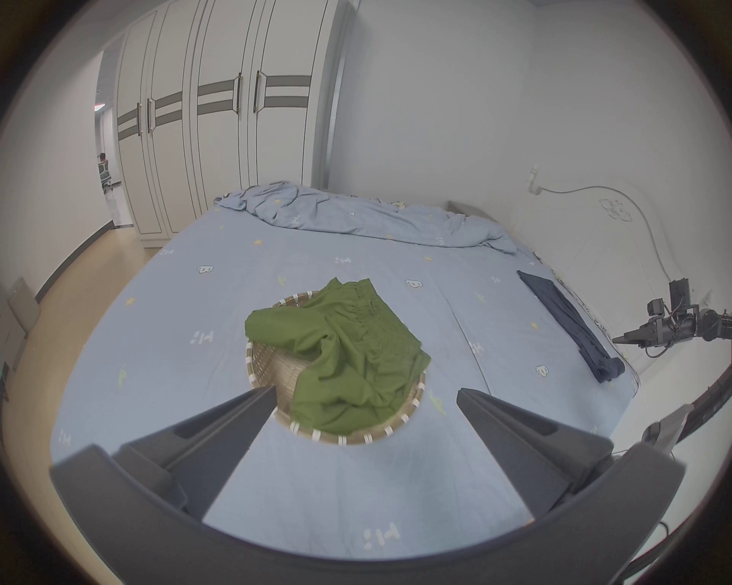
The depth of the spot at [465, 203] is 176 cm.
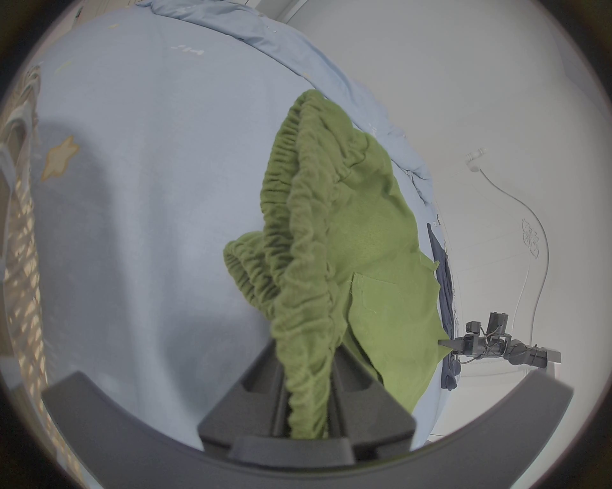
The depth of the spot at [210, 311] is 8 cm.
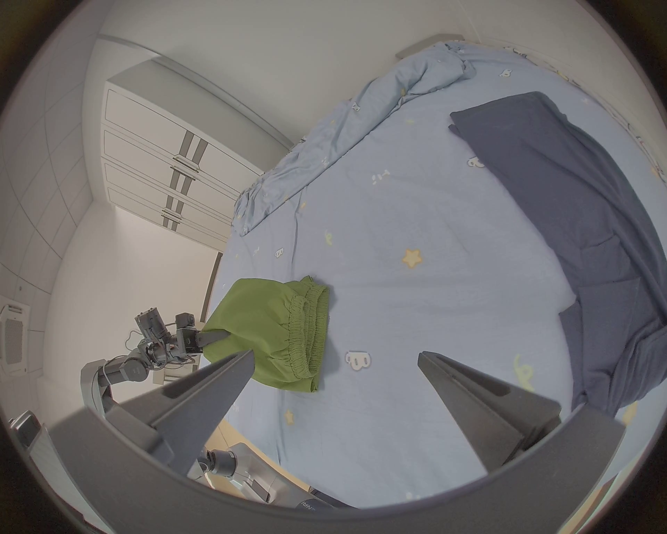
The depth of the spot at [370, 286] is 33 cm.
